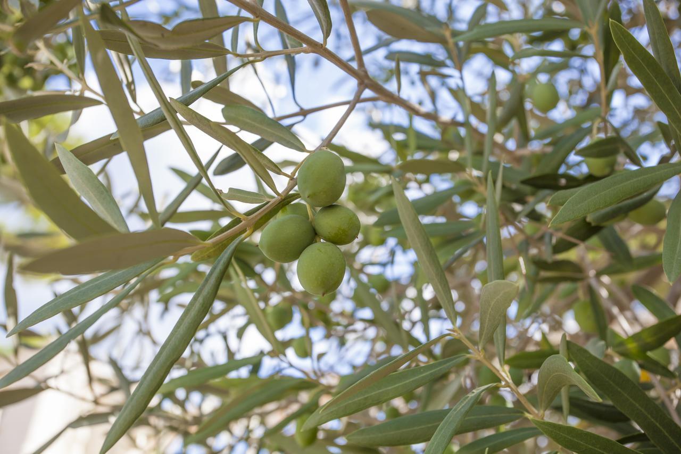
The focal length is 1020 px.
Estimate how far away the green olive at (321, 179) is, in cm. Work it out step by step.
Edges: (320, 150), (320, 208)
True size ≈ 2.1 cm
Apparent size = 208 - 150 = 58 px
Depth = focal length × true size / apparent size = 1020 × 2.1 / 58 = 36.9 cm
